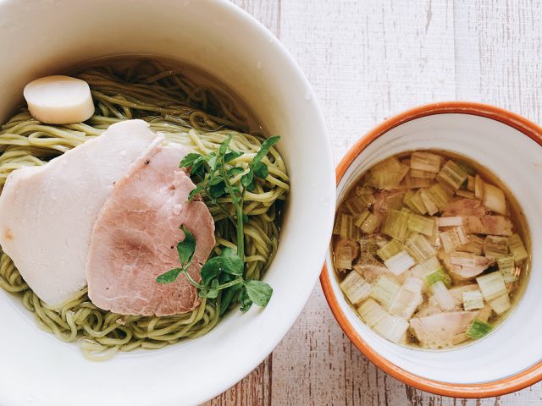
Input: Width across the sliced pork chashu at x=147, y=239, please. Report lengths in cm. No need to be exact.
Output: 6 centimeters
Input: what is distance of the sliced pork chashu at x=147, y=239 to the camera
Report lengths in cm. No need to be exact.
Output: 46 centimeters or so.
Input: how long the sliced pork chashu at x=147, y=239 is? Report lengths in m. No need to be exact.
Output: 0.09 meters or so.
